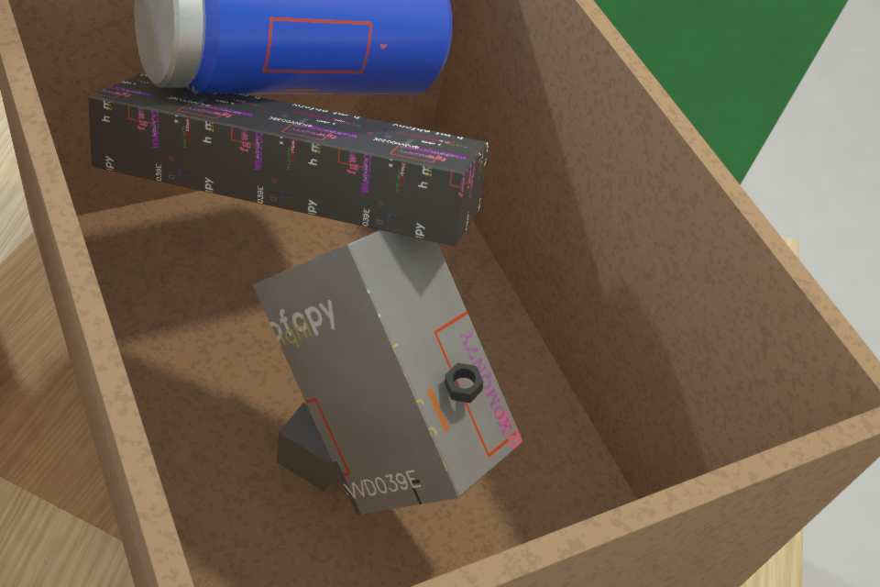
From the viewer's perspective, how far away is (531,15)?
1.920 feet

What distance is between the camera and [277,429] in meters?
0.596

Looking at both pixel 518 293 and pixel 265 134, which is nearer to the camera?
pixel 265 134

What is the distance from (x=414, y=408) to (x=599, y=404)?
0.195 metres

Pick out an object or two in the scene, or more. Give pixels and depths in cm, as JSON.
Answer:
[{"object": "nut", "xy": [464, 373], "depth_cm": 47.8}]

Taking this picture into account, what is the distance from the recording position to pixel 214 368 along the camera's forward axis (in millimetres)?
615

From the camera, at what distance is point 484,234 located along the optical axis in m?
0.714

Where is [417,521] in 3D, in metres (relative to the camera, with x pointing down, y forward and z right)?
(0.132, 0.576, -0.013)

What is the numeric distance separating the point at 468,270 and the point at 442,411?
0.237 metres

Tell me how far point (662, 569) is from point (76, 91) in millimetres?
423

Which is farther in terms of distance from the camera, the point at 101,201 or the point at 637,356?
the point at 101,201

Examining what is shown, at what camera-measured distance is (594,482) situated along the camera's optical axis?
0.611 meters

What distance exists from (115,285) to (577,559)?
15.73 inches

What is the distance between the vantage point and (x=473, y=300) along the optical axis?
26.82 inches

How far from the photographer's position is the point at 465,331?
50.0 centimetres

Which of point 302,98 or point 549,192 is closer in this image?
point 549,192

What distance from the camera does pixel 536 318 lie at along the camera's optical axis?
67.2 cm

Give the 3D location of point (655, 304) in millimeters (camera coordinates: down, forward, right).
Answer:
(6, 541, 117)
